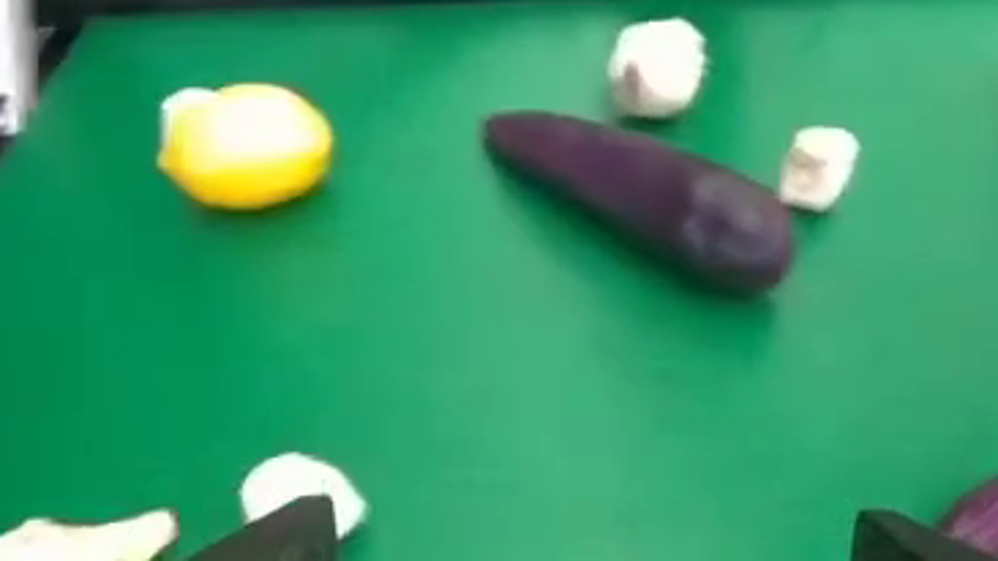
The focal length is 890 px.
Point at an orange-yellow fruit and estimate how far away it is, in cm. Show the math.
Position in the image: (249, 140)
Edge pixels: (162, 147), (331, 147)
Size in the image = 331 - 162 = 169 px
True size ≈ 7.1 cm
Depth = focal length * true size / size in the image = 890 * 7.1 / 169 = 37.4 cm
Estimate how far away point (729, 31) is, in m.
0.485
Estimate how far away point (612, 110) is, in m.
0.438
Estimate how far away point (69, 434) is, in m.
0.317
